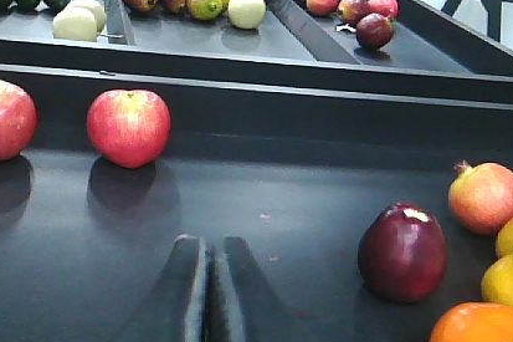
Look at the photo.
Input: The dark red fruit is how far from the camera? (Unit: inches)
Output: 21.0 inches
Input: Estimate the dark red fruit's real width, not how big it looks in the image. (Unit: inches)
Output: 3.0 inches
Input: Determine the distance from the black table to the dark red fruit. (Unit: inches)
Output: 12.7 inches
